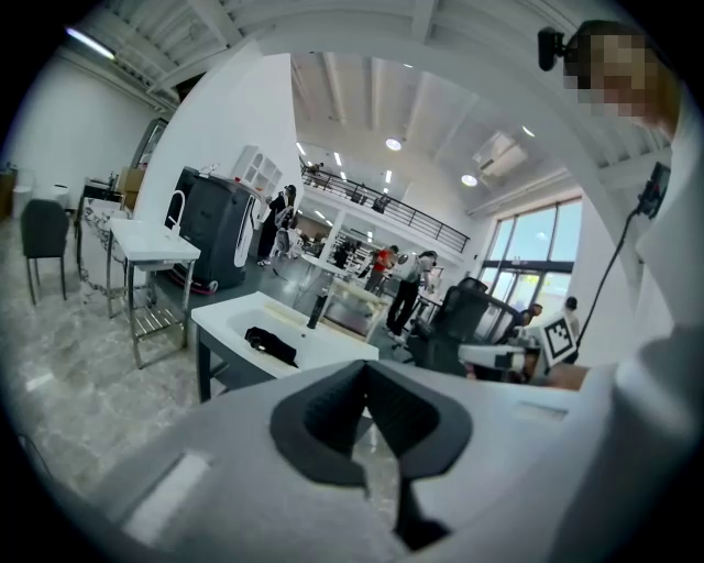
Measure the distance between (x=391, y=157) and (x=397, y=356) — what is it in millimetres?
6253

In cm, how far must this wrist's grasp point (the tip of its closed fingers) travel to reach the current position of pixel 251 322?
77.0

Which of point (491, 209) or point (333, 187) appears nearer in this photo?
point (491, 209)

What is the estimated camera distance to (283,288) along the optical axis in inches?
93.64

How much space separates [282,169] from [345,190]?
3.24 m

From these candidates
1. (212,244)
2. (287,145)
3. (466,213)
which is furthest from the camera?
(466,213)

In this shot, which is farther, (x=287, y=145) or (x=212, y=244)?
(x=287, y=145)

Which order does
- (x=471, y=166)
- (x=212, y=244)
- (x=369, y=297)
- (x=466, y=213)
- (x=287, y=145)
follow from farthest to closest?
(x=466, y=213) → (x=471, y=166) → (x=287, y=145) → (x=212, y=244) → (x=369, y=297)

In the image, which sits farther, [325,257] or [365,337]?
[325,257]

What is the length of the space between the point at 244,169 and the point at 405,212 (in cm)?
529.4

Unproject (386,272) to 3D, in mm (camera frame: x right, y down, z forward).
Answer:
(609, -180, 3769)

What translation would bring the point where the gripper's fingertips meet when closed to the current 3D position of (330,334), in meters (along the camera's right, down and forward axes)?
(-0.151, 0.214, 0.666)

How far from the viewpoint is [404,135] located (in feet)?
14.40

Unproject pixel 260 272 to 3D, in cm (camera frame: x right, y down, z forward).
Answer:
(-166.8, -13.1, 252.6)

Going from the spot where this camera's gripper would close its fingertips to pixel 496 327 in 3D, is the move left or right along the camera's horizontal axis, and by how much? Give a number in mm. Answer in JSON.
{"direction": "right", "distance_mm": 787}

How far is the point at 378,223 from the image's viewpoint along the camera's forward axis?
5.89 meters

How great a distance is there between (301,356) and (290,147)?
4242mm

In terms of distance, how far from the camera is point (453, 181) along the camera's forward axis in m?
5.20

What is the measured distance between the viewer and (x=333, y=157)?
5446mm

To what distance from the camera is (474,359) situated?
202mm

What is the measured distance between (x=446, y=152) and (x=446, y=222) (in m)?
2.54

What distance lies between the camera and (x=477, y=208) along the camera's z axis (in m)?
5.06

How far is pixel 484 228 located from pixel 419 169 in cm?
317.8

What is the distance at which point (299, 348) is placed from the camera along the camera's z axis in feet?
2.33

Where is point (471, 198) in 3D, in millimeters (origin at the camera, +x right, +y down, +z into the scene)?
(4279, -3149, 5322)

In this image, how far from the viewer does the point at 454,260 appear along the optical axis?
584.5 centimetres

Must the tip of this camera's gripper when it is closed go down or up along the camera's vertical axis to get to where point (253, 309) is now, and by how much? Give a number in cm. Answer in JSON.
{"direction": "down", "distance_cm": 8.3}
